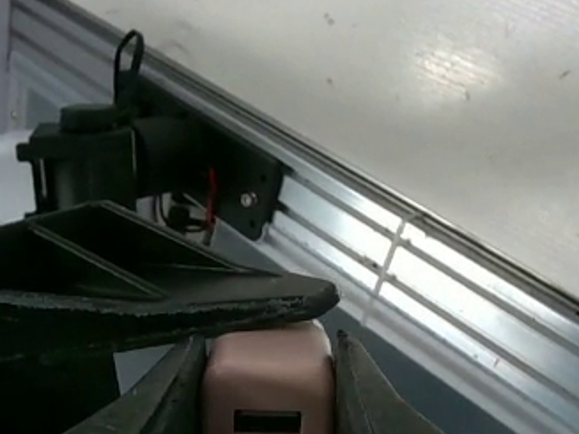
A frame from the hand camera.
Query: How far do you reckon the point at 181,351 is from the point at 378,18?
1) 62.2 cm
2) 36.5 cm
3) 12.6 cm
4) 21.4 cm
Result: 2)
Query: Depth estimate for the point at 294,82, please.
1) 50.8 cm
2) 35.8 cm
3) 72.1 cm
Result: 1)
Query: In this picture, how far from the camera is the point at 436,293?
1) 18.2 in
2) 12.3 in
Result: 1)
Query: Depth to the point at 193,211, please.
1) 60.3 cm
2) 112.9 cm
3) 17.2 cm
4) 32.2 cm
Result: 1)
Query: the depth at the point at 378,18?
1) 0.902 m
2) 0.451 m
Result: 2)
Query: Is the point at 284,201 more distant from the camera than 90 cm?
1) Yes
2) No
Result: 2)
